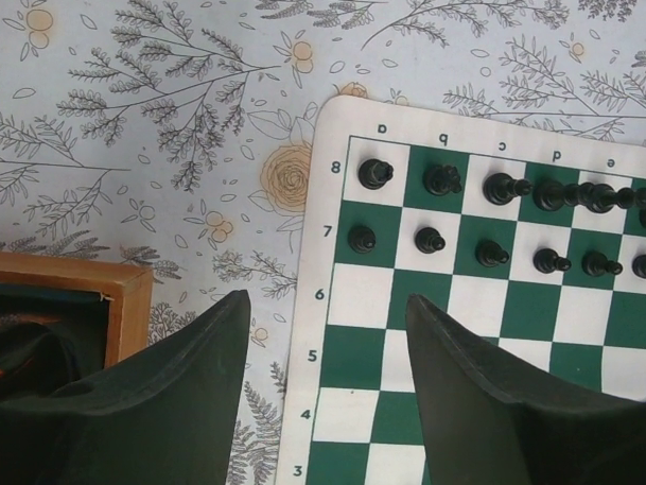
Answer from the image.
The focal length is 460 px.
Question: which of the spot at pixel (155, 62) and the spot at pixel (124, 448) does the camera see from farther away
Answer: The spot at pixel (155, 62).

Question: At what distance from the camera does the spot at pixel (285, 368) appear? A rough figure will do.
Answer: About 27 cm.

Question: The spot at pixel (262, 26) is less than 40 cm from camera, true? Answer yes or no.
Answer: Yes.

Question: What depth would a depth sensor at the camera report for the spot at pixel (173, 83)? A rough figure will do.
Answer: About 25 cm.

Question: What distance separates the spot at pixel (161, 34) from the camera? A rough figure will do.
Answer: About 25 cm.

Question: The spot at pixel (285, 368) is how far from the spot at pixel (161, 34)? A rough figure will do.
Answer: About 20 cm.

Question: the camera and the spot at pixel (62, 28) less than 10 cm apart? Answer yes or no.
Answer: No.

